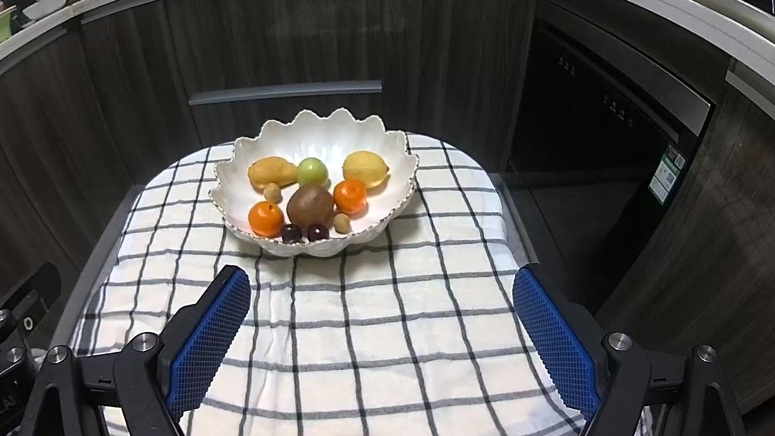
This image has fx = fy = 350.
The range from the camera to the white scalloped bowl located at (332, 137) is 58.3 cm.
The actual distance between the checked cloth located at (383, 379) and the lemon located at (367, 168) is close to 27.9 cm.
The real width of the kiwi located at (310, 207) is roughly 6.2 cm.
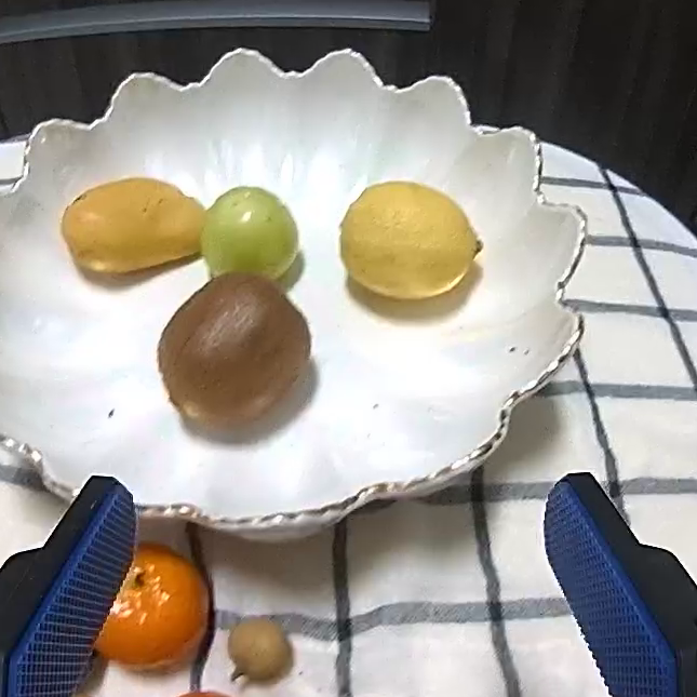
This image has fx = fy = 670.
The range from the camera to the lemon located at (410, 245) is 29.2 cm.
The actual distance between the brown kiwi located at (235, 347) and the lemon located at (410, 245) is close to 9.1 cm.
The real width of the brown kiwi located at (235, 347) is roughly 6.2 cm.
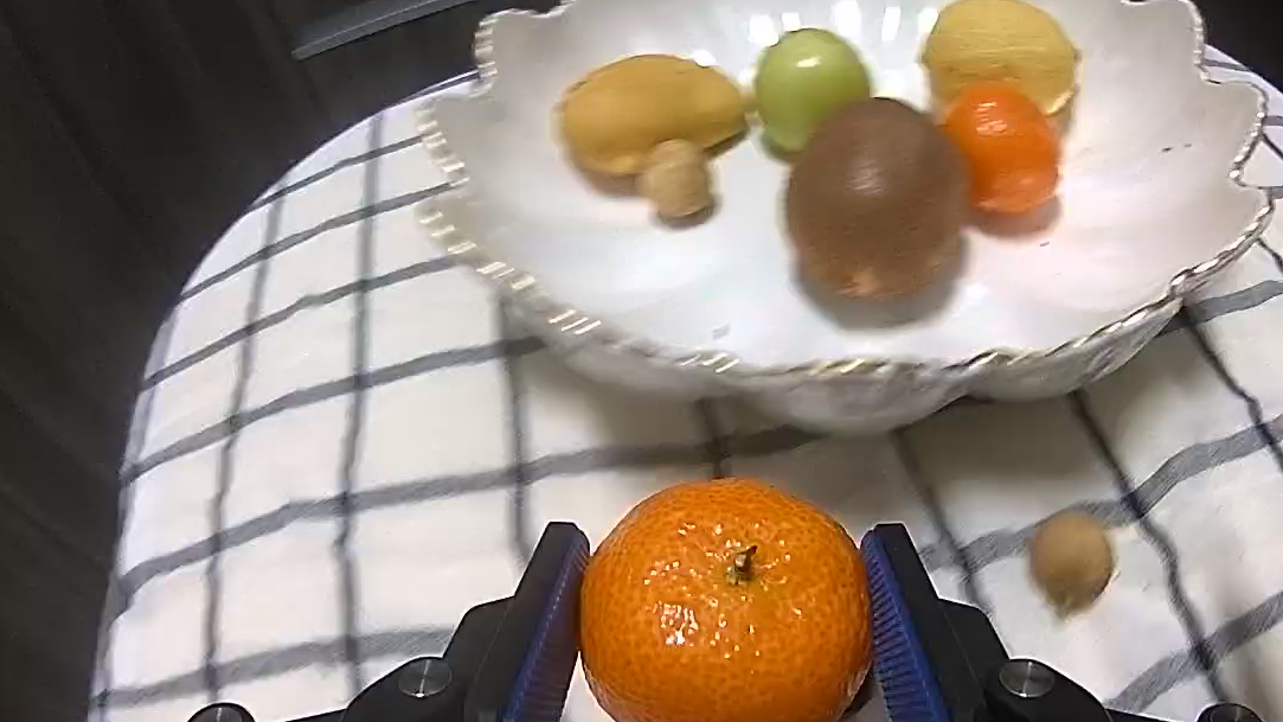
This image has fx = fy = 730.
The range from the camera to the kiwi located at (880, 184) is 19.9 cm.
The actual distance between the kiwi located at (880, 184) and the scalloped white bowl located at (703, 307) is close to 7.2 cm.
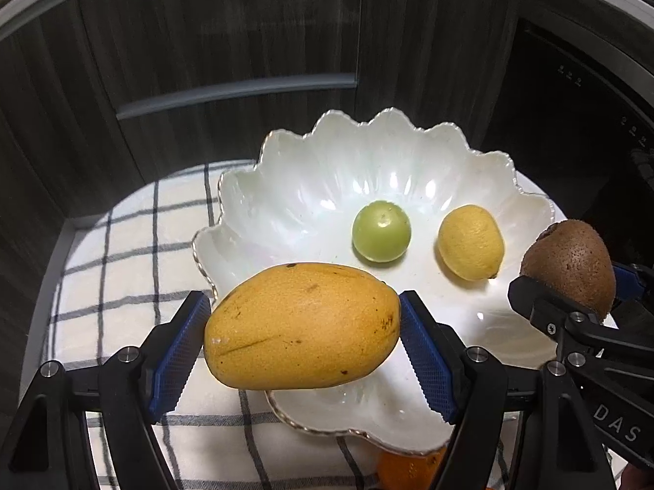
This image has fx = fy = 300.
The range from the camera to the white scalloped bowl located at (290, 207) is 26.8 cm.
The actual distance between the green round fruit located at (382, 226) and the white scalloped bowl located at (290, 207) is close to 8.7 cm.
